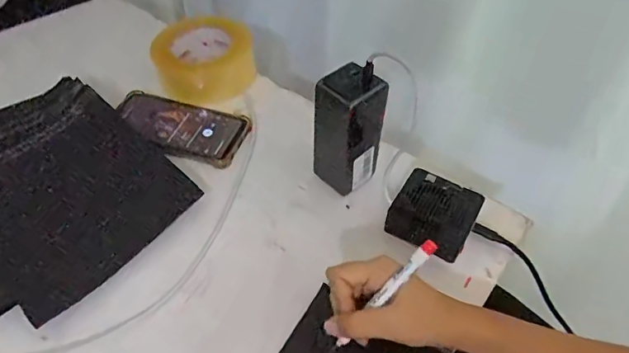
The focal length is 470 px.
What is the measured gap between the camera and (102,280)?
1.445 ft

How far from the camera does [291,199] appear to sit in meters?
0.499

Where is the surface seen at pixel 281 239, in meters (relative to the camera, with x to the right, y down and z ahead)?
(-0.033, 0.063, 0.470)

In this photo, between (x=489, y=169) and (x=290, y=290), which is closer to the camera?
(x=290, y=290)

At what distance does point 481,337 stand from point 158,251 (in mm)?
305

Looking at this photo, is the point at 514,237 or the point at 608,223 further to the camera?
the point at 608,223

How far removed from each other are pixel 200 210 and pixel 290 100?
19.3 cm

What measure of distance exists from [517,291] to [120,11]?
0.696 metres

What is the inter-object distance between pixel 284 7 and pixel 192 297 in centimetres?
55.9

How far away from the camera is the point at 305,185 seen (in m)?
0.508

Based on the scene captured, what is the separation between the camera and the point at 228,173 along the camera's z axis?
518 mm

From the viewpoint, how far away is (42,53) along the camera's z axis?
2.295 ft

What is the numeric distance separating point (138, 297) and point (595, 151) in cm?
57.5

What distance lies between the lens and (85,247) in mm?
454

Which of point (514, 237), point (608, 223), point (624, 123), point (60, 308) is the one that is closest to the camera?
point (60, 308)

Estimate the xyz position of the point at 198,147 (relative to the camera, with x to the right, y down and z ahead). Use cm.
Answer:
(-13.3, -3.4, 54.2)

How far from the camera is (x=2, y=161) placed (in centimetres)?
50.7

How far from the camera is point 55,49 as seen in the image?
703 mm

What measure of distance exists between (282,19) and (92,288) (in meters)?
0.574

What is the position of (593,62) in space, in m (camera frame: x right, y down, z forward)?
(0.313, -0.129, 0.531)

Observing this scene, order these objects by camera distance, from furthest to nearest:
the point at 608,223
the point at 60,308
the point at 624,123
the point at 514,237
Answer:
the point at 608,223 → the point at 624,123 → the point at 514,237 → the point at 60,308

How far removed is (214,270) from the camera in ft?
1.498

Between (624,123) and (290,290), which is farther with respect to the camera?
(624,123)
